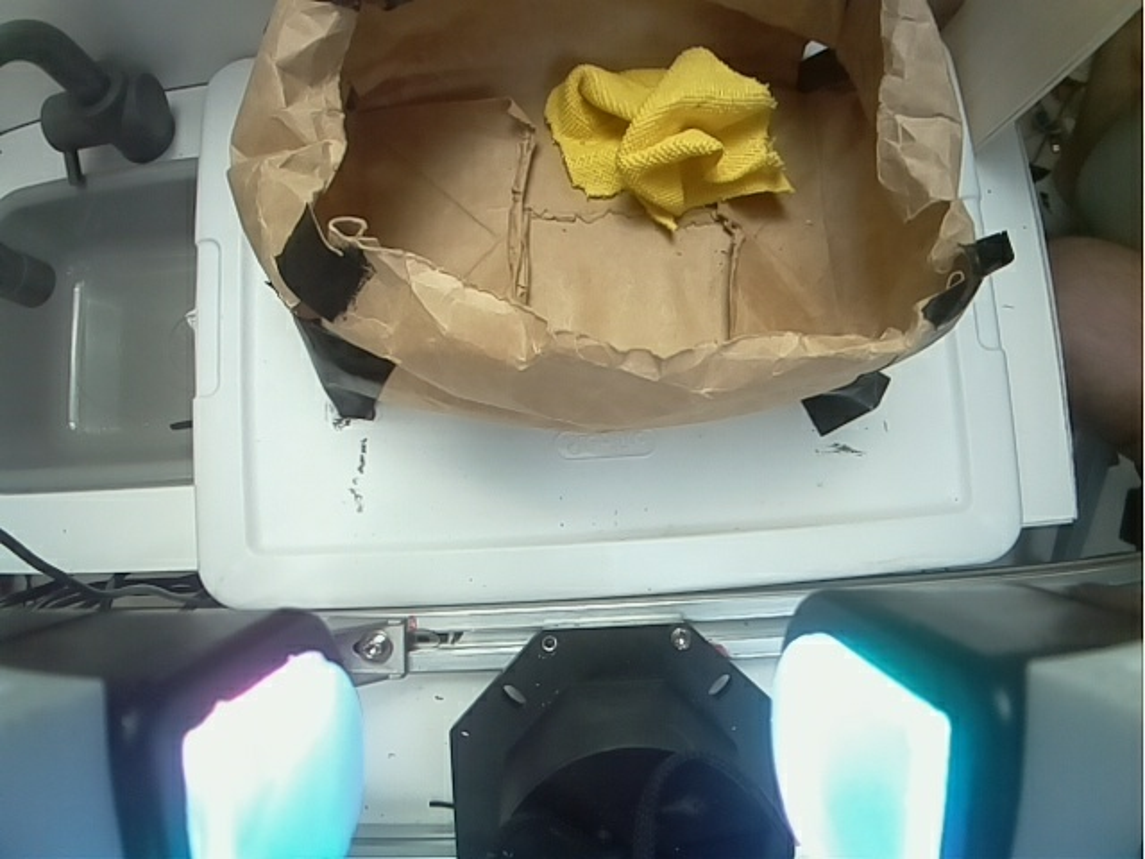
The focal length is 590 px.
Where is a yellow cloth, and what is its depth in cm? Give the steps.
Position in the image: (677, 135)
Opposite edges: (565, 158), (768, 119)
Apparent span = sqrt((768 - 565)^2 + (158 - 119)^2) = 207 px
True span ≈ 9.8 cm
Depth = focal length * true span / apparent span = 590 * 9.8 / 207 = 27.9 cm
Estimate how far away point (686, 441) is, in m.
0.29
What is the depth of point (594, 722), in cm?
22.1
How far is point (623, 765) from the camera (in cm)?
20.4
